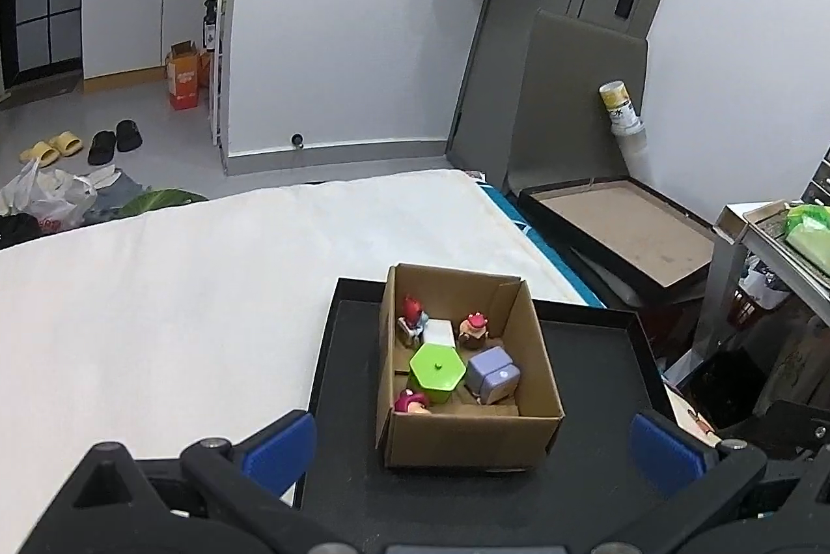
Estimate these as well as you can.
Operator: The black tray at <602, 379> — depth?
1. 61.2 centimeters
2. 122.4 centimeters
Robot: 1
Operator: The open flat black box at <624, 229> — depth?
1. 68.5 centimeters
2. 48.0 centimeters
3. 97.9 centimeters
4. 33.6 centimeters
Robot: 3
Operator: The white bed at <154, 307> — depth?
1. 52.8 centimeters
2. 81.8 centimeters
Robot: 1
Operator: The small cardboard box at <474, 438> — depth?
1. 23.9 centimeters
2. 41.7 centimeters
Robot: 2
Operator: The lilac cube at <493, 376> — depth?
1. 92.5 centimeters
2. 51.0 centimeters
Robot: 2
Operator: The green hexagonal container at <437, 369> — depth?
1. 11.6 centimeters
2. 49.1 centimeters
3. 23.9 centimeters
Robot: 2
